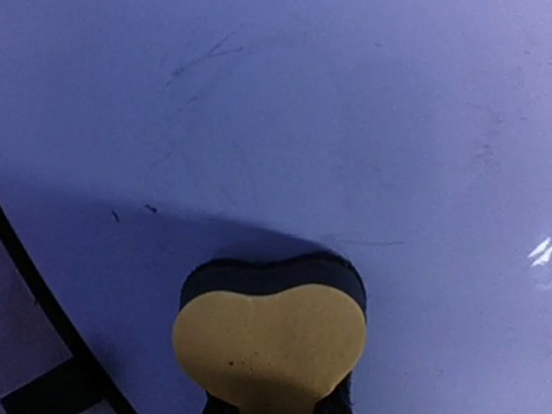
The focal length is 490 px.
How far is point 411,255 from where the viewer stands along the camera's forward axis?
3.73 inches

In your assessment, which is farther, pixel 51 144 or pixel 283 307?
pixel 51 144

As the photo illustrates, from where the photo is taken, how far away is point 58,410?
0.131 m

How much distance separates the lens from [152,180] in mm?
99

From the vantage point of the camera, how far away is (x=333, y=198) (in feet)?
0.312

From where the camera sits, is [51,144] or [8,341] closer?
[51,144]

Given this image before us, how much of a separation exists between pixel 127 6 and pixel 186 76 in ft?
0.068

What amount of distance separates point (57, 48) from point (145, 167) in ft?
0.114

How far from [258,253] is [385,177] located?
1.16 inches

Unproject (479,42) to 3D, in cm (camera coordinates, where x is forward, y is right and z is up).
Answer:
(8.3, 3.9, 3.1)

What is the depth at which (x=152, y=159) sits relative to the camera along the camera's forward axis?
0.323 feet

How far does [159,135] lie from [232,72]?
0.020 metres

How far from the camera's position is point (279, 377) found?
81mm

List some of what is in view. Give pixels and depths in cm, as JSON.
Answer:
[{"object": "yellow heart-shaped eraser", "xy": [269, 342], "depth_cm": 8.0}]

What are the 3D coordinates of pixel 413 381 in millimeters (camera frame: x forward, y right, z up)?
(99, 30, -38)

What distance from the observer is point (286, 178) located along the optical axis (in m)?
0.096

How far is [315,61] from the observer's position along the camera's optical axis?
9.0 centimetres

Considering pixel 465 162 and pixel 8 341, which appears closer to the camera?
pixel 465 162
